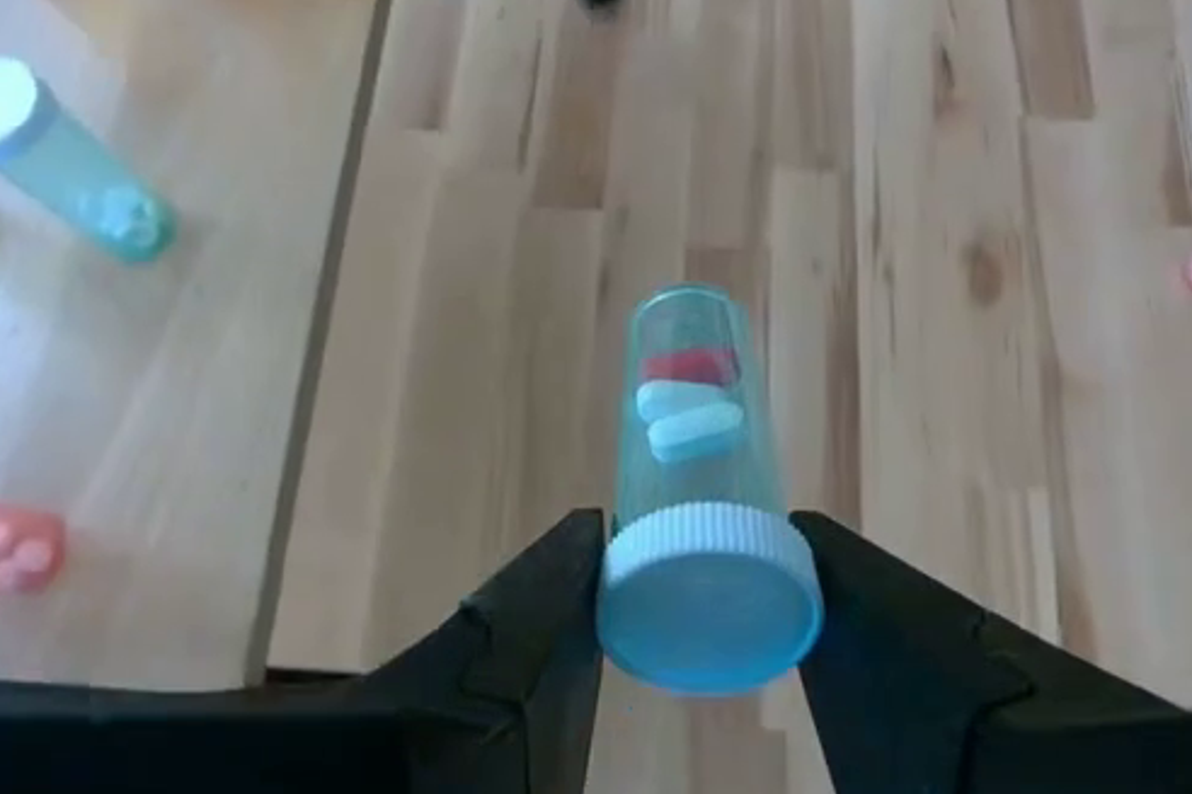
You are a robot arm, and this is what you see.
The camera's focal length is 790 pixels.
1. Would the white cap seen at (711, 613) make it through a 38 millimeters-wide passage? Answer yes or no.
Yes.
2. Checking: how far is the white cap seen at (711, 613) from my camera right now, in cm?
8.7
